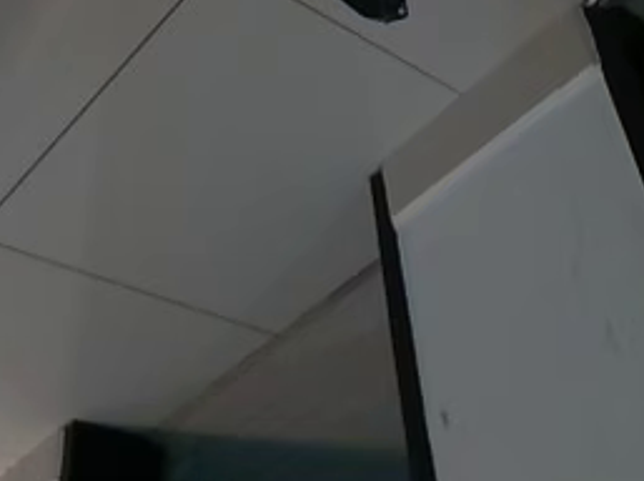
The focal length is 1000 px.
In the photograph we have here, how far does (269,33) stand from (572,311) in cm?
37.5

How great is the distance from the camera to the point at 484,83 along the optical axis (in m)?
0.973

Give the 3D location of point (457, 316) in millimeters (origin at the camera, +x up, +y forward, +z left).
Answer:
(-70, 922, -128)

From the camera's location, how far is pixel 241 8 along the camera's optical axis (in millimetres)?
888

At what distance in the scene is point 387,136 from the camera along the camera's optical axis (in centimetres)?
102.9

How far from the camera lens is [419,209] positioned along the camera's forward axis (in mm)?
1005

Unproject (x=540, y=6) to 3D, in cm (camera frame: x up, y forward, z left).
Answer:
(22.4, 90.6, -20.9)

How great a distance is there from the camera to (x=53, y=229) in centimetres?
110.9

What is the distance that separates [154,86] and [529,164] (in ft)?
1.209

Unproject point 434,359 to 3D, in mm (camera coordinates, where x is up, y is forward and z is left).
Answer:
(-110, 929, -107)

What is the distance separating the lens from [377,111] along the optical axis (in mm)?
999

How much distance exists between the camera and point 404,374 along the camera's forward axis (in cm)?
95.0

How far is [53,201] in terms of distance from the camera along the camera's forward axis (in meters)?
1.073

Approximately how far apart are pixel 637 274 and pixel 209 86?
44.3 centimetres

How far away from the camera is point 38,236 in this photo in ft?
3.658
